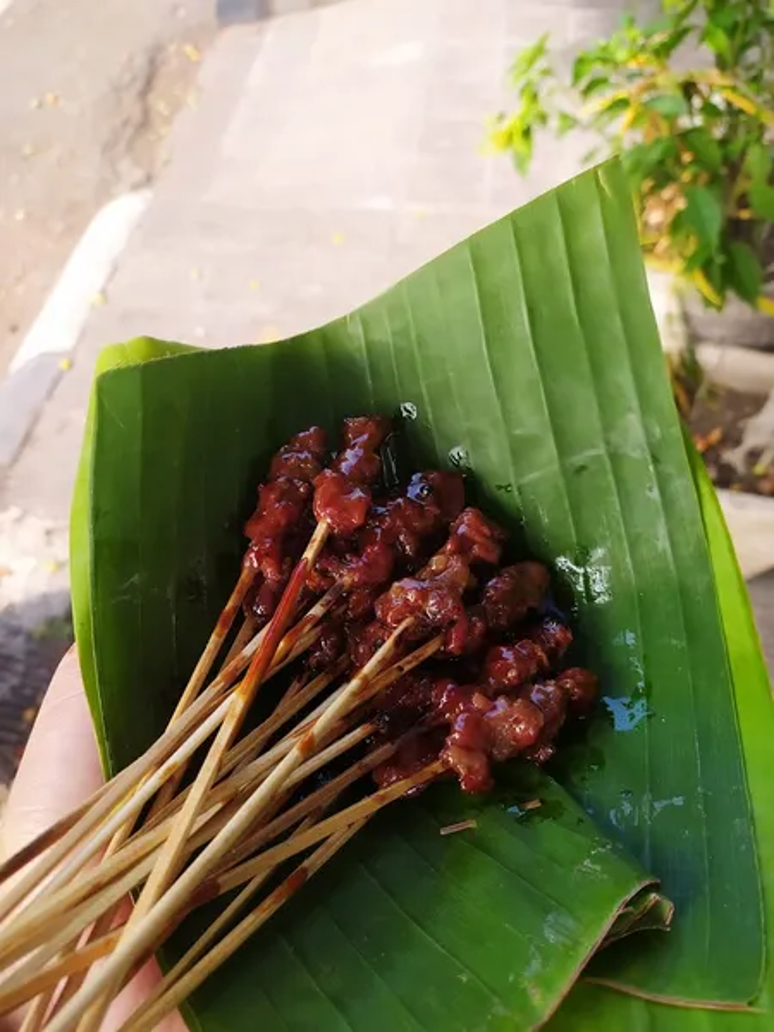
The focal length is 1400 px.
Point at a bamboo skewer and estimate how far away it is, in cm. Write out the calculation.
Location: (222, 681)
Opposite edges: (57, 1005), (329, 592)
Span in pixels = √((329 − 57)² + (1005 − 592)²) = 495 px
True span ≈ 11.0 cm
Depth = focal length × true span / span in pixels = 1400 × 11.0 / 495 = 31.1 cm
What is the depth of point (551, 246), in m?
0.330
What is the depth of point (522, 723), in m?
0.301
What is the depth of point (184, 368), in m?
0.329
